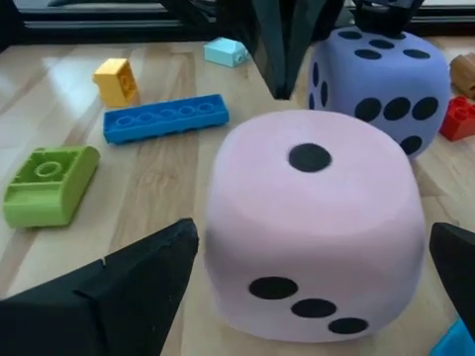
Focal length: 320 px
Which direction, left or right, would a camera pan that heads away from the pink die near [315, 238]?
left
Using a heat-style depth colormap where near is light and far is dark, would the green block near [48, 184] or the pink die near [315, 238] be the lighter patch? Answer the green block near [48, 184] or the pink die near [315, 238].
the pink die
To put the green block near [48, 184] at the image centre by sliding the object itself, should it move left or right?
right
If you listed the objects in the order a Hebrew reader scans a line, which comes last, the purple die near [378, 74] or the green block near [48, 184]?
the green block
Would a gripper moving from the pink die near [315, 238] to the blue block near [147, 122] need to go rightward in the frame?
no
Of the statements the purple die near [378, 74] is nearer or the blue block near [147, 122] is nearer, regarding closeness to the lens, which one is an error?
the blue block is nearer
